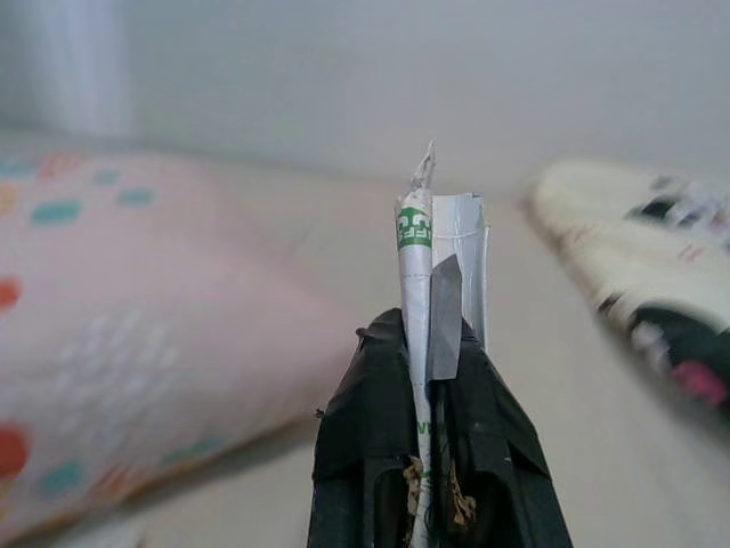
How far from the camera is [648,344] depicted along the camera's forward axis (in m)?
0.431

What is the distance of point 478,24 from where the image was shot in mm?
797

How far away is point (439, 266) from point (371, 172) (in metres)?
0.826

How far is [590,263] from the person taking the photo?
0.578m

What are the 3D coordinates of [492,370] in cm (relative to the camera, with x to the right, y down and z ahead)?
(2.1, 1.7, 7.7)

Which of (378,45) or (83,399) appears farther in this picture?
(378,45)

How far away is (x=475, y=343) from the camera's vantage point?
3.36 inches

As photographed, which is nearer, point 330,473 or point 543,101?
point 330,473

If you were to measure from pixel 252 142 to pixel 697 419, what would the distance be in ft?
2.653

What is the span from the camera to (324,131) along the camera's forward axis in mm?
880

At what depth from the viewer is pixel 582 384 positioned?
16.52 inches

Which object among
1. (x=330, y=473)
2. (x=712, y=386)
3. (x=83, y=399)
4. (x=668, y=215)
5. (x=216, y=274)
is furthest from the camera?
(x=668, y=215)

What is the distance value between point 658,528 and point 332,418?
1.091 ft

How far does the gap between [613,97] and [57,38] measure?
3.389ft

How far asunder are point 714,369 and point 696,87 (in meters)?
0.653

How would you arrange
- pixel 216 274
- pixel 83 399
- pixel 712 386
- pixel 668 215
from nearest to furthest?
pixel 83 399
pixel 216 274
pixel 712 386
pixel 668 215

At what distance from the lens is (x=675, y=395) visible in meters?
0.412

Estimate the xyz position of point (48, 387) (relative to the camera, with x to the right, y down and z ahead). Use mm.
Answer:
(-152, 57, 221)

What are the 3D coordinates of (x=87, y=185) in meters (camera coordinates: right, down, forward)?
(-0.196, -0.057, 0.325)

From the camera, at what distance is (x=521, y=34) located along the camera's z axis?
79.7cm

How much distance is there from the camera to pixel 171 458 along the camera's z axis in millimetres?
260

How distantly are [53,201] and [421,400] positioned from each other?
12.24 inches

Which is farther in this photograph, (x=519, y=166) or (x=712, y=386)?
(x=519, y=166)
